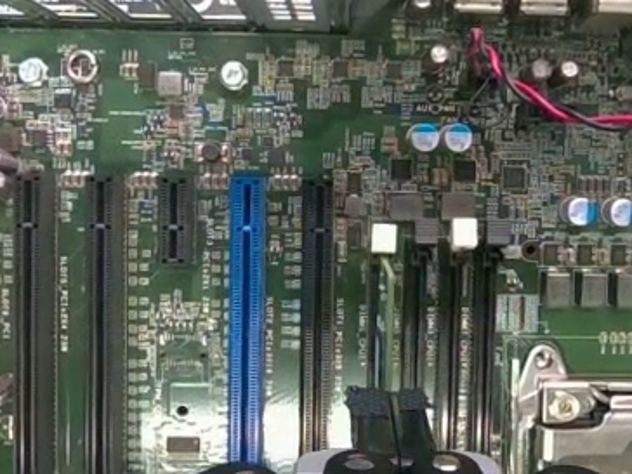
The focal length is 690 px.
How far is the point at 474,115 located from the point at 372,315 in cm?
6.7

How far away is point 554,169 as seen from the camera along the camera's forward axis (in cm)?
19.9

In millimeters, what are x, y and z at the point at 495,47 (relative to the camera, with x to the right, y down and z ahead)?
(53, -56, 195)

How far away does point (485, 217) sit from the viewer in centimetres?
20.1

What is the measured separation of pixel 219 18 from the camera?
187mm

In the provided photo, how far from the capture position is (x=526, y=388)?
0.20 meters

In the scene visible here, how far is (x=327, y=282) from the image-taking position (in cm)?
20.1

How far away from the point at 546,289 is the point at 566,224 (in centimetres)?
2.0

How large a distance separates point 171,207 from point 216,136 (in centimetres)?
2.5

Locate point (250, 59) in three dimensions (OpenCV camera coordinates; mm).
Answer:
(-19, -52, 200)

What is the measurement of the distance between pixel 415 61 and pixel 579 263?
77mm

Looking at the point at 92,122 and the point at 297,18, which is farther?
the point at 92,122

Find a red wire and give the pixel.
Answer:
(627, 117)

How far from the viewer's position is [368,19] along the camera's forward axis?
19.8 cm

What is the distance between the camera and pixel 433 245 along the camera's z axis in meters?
0.18

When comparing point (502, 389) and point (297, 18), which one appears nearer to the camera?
point (297, 18)

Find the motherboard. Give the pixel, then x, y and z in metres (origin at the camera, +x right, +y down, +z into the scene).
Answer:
[153, 118], at (-0.047, -0.035, 0.202)

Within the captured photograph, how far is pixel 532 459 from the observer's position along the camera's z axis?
0.20 meters
